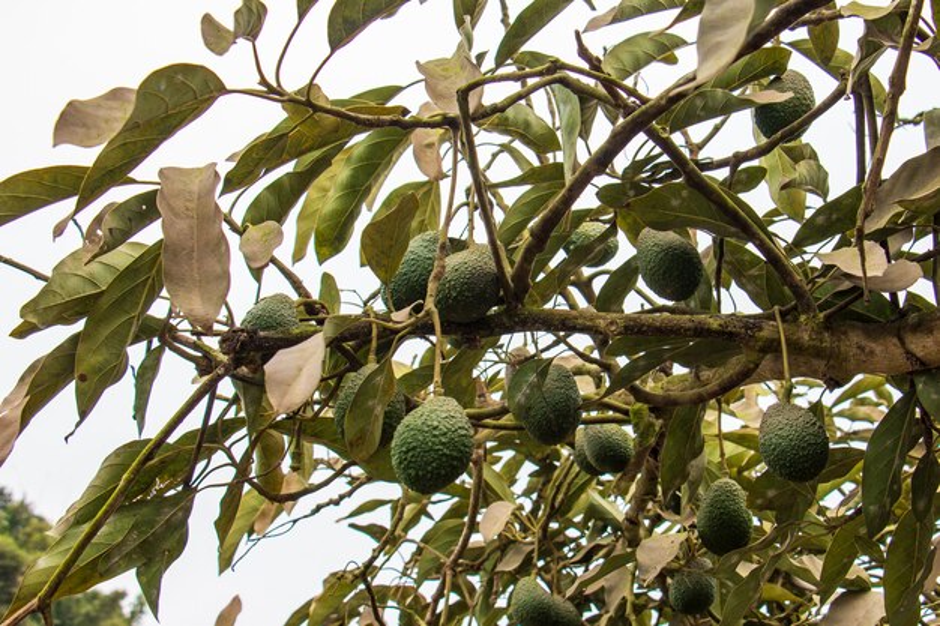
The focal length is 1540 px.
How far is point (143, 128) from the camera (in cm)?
134.4
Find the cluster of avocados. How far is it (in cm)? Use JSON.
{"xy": [455, 282], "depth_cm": 140.4}
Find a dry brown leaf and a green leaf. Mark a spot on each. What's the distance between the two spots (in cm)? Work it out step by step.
Dry brown leaf: pixel (194, 243), depth ≈ 133.5 cm
Green leaf: pixel (114, 326), depth ≈ 143.2 cm
Difference in the image plane ≈ 11.6 cm
Depth difference = 143.2 - 133.5 = 9.7 cm
Total distance = √(difference in the image plane² + depth difference²) = √(11.6² + 9.7²) = 15.1 cm
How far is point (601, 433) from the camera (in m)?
1.838
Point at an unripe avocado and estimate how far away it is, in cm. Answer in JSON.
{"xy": [433, 446], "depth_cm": 133.2}
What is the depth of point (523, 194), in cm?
170.7
